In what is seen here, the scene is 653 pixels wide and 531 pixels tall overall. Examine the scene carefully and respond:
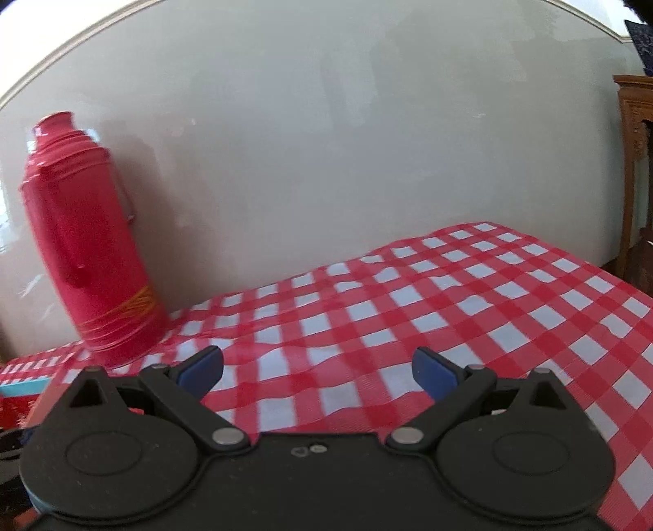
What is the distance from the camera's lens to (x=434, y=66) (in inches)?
15.99

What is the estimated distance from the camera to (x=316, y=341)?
12.43 inches

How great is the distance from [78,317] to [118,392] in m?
0.372

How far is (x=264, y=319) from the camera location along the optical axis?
380 mm

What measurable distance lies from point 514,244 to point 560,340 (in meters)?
0.228

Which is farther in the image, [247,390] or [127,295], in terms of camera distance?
[127,295]

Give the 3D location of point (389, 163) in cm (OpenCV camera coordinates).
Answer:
(11.3, -18.3, 46.2)

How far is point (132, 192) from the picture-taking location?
0.413m

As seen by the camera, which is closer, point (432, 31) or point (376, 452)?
point (376, 452)

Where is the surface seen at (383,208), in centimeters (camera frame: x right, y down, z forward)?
(10.5, -11.2, 48.7)

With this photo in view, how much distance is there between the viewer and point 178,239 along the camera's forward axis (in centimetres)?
45.3

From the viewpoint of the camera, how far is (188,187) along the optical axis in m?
0.429

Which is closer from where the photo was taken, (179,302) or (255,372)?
(255,372)

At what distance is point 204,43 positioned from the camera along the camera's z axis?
34.6 centimetres

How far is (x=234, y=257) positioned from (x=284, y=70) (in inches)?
12.23

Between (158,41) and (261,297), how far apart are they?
458 mm

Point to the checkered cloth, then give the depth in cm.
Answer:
(469,302), 30.4 cm

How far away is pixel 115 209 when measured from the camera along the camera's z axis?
13.24 inches
